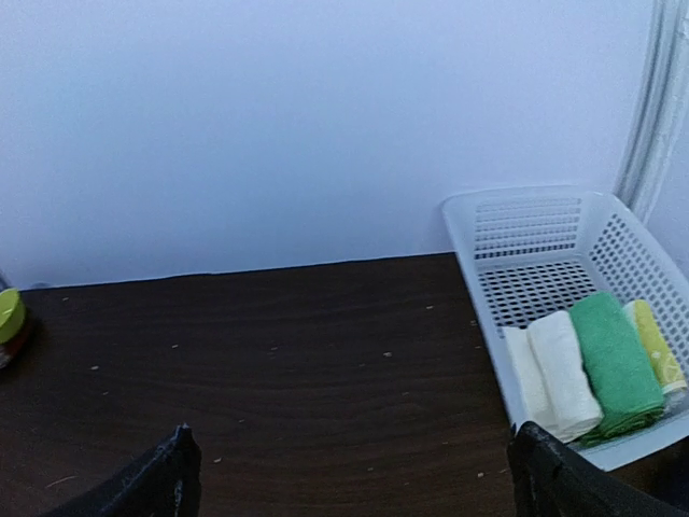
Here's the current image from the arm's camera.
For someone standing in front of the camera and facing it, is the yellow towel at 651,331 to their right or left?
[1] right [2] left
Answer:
2
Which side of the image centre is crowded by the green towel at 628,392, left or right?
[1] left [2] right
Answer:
2
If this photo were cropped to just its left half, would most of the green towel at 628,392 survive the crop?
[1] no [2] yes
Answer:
1
